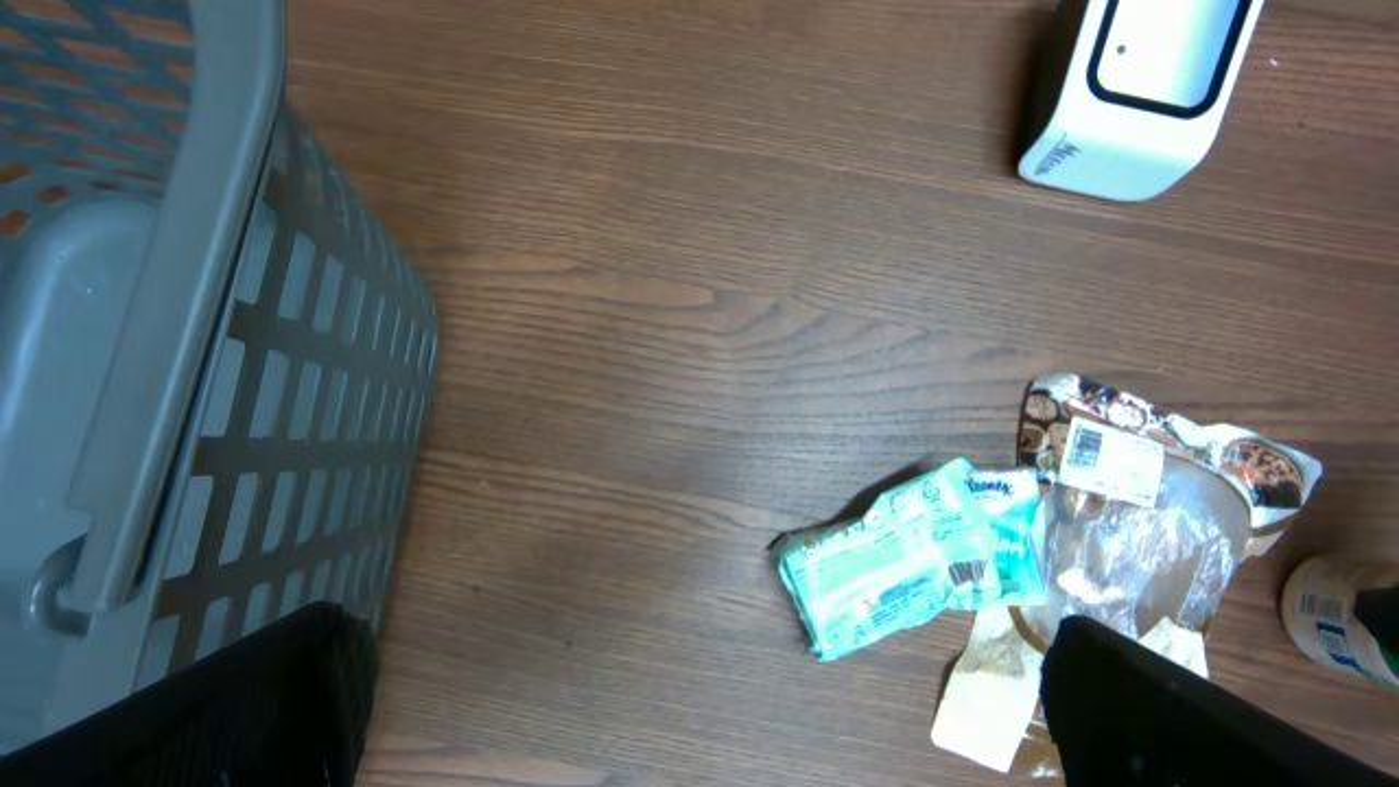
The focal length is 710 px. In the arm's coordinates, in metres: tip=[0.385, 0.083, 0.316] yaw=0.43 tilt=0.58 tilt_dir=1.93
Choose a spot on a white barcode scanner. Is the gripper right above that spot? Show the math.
White barcode scanner: pixel (1144, 57)
Going straight down, the gripper lands at: (673, 518)
Gap right in the picture ≈ 0.246 m
Gap up in the picture ≈ 0.249 m
Picture right, in the arm's axes = (cos(yaw), sin(yaw)) = (cos(0.43), sin(0.43)) = (0.909, 0.417)
Picture up, in the arm's axes = (-sin(yaw), cos(yaw)) = (-0.417, 0.909)
Move = gap right × picture right + gap up × picture up = 0.246 × (0.909, 0.417) + 0.249 × (-0.417, 0.909) = (0.120, 0.329) m
Goal = tip + move = (0.385, 0.083) + (0.120, 0.329) = (0.505, 0.412) m
Length of the move = √(0.120² + 0.329²) = 0.350 m
Lined up (within 0.02 m)? 0.350 ≥ 0.02, so no
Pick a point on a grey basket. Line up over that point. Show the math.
Grey basket: pixel (221, 313)
Going straight down, the gripper lands at: (673, 518)
Gap right in the picture ≈ -0.104 m
Gap up in the picture ≈ 0.057 m
Picture right, in the arm's axes = (cos(yaw), sin(yaw)) = (cos(0.43), sin(0.43)) = (0.909, 0.417)
Picture up, in the arm's axes = (-sin(yaw), cos(yaw)) = (-0.417, 0.909)
Move = gap right × picture right + gap up × picture up = -0.104 × (0.909, 0.417) + 0.057 × (-0.417, 0.909) = (-0.118, 0.008) m
Goal = tip + move = (0.385, 0.083) + (-0.118, 0.008) = (0.267, 0.091) m
Length of the move = √((-0.118)² + 0.008²) = 0.118 m
Lined up to begin with (within 0.02 m)? 0.118 ≥ 0.02, so no
